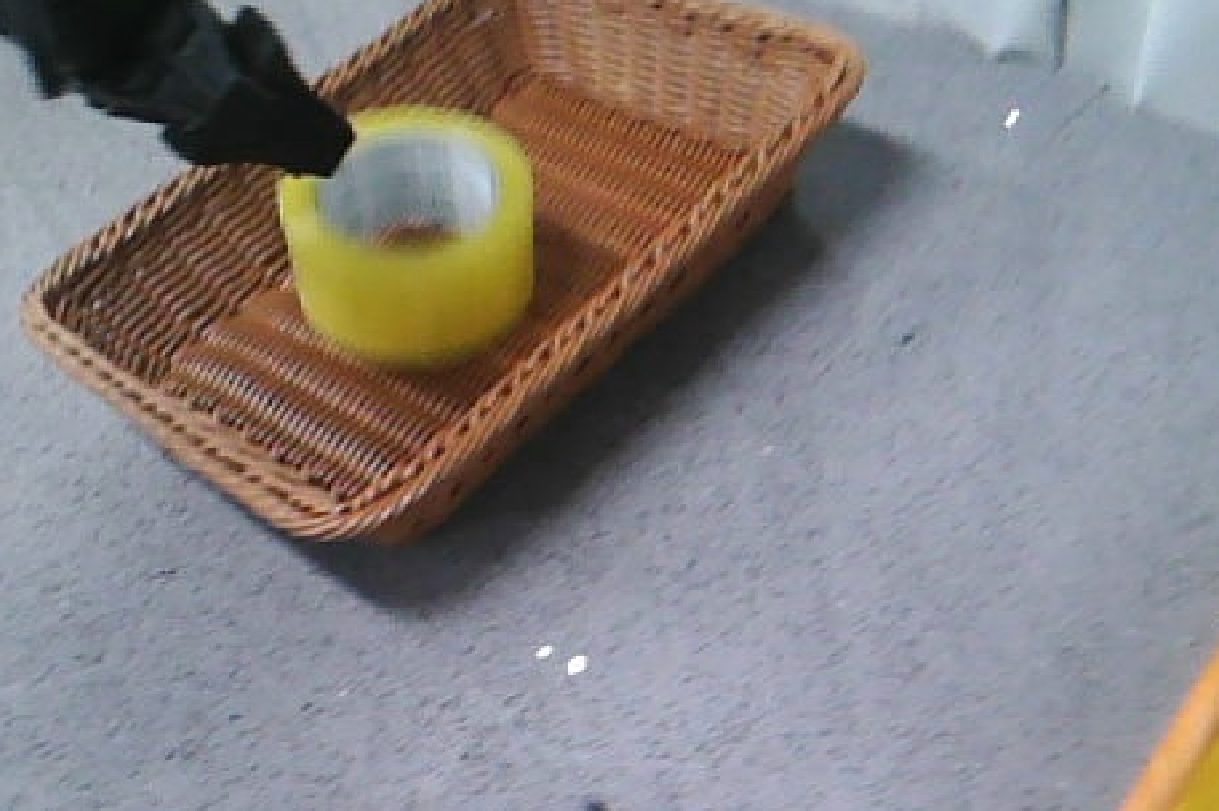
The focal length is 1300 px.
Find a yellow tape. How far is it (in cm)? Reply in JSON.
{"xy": [428, 297], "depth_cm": 56.0}
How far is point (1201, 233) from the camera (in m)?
0.586
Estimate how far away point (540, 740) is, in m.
0.481
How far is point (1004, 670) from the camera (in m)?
0.468
